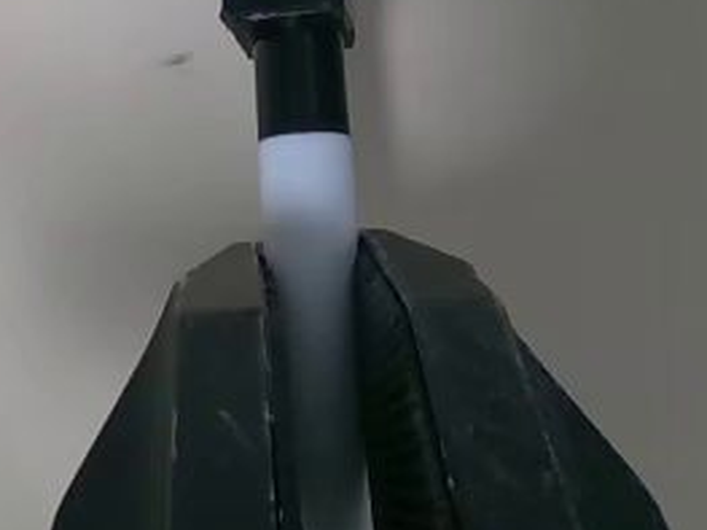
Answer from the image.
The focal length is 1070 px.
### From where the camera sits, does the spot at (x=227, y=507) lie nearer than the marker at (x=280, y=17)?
Yes.

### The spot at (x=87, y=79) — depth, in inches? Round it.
About 5 in.

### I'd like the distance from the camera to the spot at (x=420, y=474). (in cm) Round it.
About 7 cm.

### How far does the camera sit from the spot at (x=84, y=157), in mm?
About 116 mm.

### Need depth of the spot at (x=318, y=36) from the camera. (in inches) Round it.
About 4 in.

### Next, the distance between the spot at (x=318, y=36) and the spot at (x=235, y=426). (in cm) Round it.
About 5 cm.

